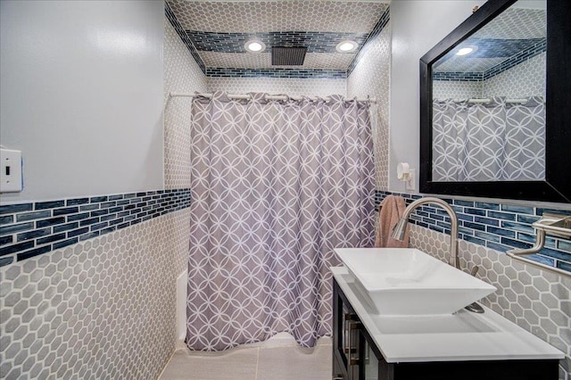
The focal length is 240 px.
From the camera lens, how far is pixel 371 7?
1731 millimetres

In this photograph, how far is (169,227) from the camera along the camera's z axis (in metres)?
1.69

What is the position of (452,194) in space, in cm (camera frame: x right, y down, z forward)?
(72, 2, 105)

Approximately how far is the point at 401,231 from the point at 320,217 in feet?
2.77

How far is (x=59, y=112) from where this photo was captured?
0.82 meters

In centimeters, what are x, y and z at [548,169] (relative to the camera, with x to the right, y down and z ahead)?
(74, -6, 68)

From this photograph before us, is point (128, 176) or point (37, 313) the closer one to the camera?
point (37, 313)

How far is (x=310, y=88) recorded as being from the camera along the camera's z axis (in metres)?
2.69

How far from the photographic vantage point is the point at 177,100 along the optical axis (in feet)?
6.14

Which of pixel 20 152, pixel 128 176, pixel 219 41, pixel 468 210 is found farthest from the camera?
pixel 219 41

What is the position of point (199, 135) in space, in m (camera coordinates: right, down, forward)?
(-0.60, -0.38, 1.69)

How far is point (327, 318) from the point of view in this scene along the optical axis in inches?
71.4

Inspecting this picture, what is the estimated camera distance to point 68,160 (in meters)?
0.86

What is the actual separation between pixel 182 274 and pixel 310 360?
1145 mm

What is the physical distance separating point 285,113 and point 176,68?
93 centimetres

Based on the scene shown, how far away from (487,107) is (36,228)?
61.6 inches

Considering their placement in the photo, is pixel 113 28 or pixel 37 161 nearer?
pixel 37 161

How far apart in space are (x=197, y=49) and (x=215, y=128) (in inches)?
44.0

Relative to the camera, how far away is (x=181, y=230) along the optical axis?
1.93 meters

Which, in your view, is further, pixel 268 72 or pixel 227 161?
pixel 268 72

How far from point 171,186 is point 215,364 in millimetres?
1245

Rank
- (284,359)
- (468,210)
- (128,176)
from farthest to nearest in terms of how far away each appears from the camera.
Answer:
(284,359), (128,176), (468,210)

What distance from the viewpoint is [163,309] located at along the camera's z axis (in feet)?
5.34
